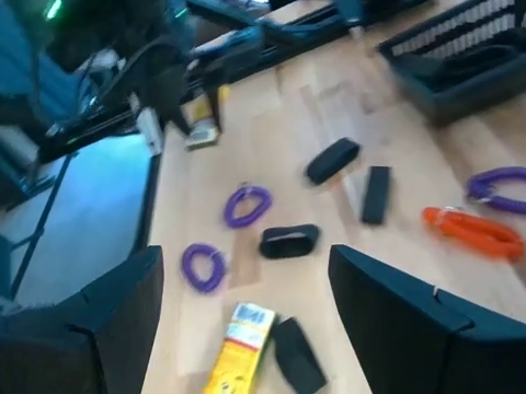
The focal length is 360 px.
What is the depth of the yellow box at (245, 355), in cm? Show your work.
Physical size ≈ 3.1 cm
Edge pixels: (222, 346), (260, 361)
Size in the image = √((260 − 222)² + (361 − 346)²) = 41 px
Distance from the camera = focal length × physical size / size in the image = 360 × 3.1 / 41 = 27.2 cm
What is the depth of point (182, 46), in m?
0.327
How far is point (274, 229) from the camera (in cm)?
33.1
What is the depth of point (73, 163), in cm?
243.1
